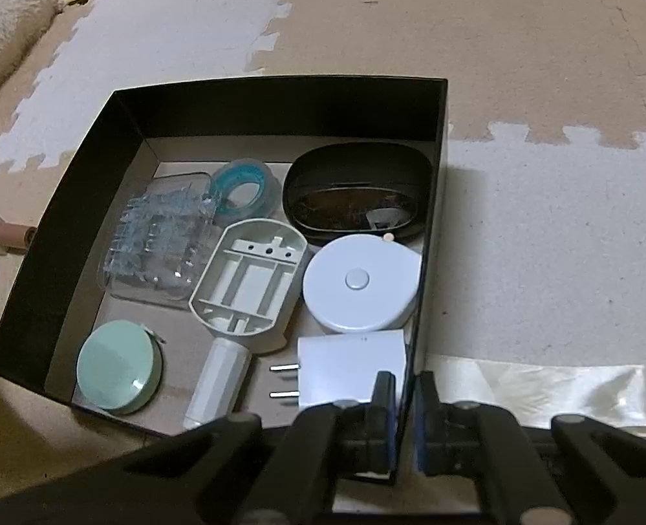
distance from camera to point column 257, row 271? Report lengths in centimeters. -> Close to 24.2 centimeters.
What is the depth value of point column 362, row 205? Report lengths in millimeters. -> Depth: 238 millimeters.
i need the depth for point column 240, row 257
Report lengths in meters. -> Roughly 0.248 meters from the viewpoint.
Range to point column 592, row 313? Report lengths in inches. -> I'd estimate 8.3 inches.
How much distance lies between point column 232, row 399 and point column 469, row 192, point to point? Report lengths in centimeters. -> Roughly 16.6 centimeters in a straight line.
